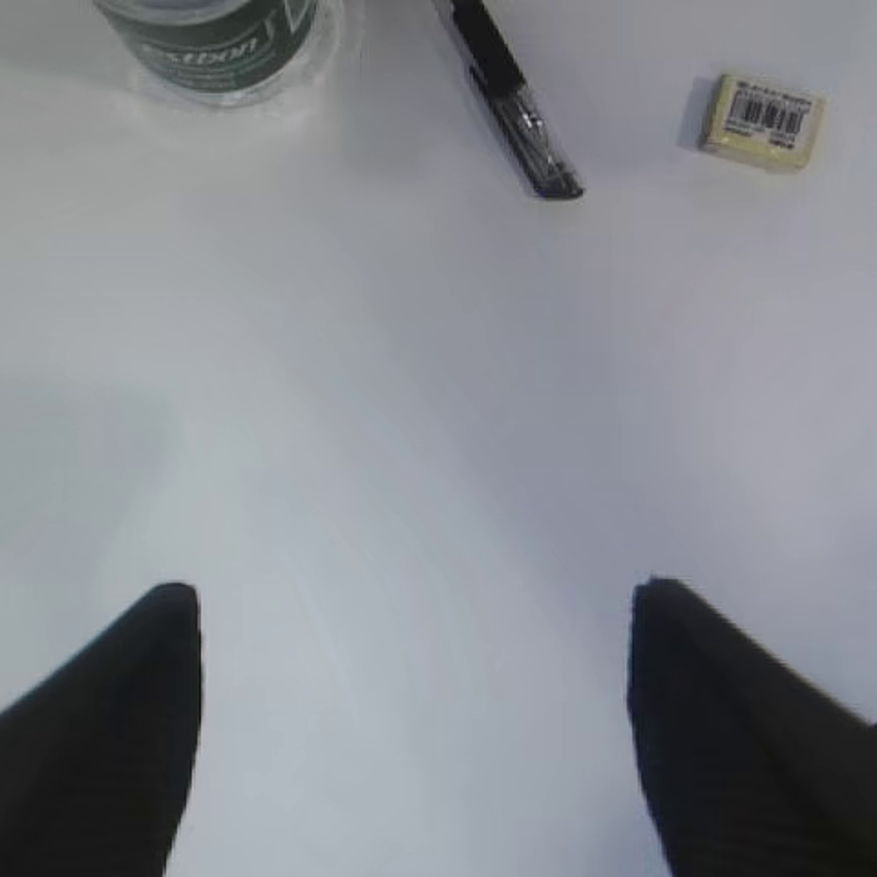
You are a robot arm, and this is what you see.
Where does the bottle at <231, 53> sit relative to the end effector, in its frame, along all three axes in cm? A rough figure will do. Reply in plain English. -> 5 centimeters to the left, 7 centimeters up and 14 centimeters forward to reach the bottle at <231, 53>.
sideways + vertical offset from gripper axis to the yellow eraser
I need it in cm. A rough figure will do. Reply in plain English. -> The offset is 11 centimeters to the right and 5 centimeters up.
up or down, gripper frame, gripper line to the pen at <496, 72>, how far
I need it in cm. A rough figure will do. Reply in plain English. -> It's 7 centimeters up.
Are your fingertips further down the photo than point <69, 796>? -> No.
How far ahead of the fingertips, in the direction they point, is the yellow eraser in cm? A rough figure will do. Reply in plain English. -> About 19 centimeters.
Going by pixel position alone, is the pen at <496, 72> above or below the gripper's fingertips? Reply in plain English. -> The pen at <496, 72> appears above the gripper's fingertips in the image.
